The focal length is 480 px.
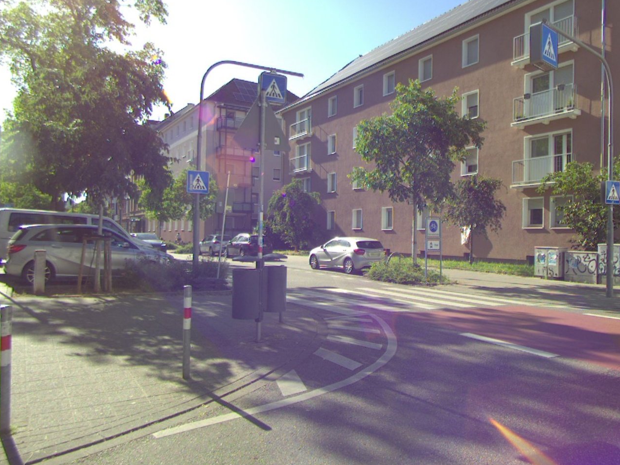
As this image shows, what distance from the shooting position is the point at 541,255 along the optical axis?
686 inches

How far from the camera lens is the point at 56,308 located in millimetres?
8114

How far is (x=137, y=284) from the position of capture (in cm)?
1181

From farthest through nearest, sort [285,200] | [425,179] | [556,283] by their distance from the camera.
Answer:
[285,200] → [425,179] → [556,283]

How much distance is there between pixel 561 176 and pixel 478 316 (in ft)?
34.8

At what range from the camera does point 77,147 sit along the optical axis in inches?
437

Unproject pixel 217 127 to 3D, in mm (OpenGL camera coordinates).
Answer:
(-9957, 10756, -51809)

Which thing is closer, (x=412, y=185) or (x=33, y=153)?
(x=33, y=153)

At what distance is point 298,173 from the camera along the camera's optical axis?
40.7 metres

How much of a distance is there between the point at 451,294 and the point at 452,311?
3220 mm

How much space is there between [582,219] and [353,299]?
10.9 m

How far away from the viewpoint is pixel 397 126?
650 inches

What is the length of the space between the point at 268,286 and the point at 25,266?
840 cm

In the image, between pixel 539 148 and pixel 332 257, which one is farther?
pixel 539 148

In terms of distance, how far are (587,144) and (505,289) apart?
9.96 meters

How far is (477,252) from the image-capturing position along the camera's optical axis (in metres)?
24.5

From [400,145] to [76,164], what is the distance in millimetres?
10214

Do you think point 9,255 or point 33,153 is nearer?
point 33,153

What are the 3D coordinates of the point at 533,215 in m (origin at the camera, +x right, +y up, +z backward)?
(10.50, 0.78, -22.41)

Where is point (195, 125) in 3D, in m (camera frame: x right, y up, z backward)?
(-12.79, 11.51, -53.79)

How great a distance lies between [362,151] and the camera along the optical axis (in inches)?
707

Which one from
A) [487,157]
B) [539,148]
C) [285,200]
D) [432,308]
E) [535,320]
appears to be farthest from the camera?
[285,200]

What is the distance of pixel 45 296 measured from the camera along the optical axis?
30.5 feet
